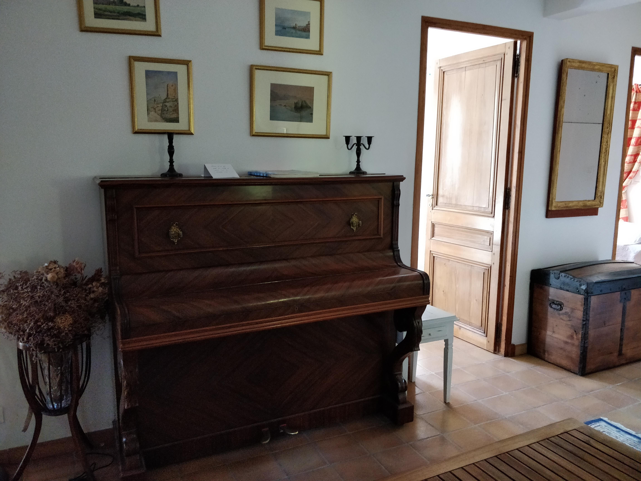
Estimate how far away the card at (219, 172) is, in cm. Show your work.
Opposite edges: (203, 175), (239, 175)
Real size ≈ 16.7 cm
Apparent size = 239 - 203 = 36 px
Focal length ≈ 440 px
Distance from the camera = focal length · real size / apparent size = 440 · 16.7 / 36 = 204.1 cm
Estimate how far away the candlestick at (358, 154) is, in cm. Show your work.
Opposite edges: (358, 136), (358, 174)
Real size ≈ 20.2 cm
Apparent size = 174 - 136 = 38 px
Distance from the camera = focal length · real size / apparent size = 440 · 20.2 / 38 = 233.9 cm
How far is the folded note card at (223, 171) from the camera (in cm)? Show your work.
Opposite edges: (203, 175), (238, 175)
Real size ≈ 16.6 cm
Apparent size = 238 - 203 = 35 px
Distance from the camera = focal length · real size / apparent size = 440 · 16.6 / 35 = 208.7 cm
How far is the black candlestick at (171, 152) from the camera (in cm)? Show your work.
Opposite edges: (171, 132), (171, 177)
Real size ≈ 20.8 cm
Apparent size = 177 - 132 = 45 px
Distance from the camera = focal length · real size / apparent size = 440 · 20.8 / 45 = 203.4 cm
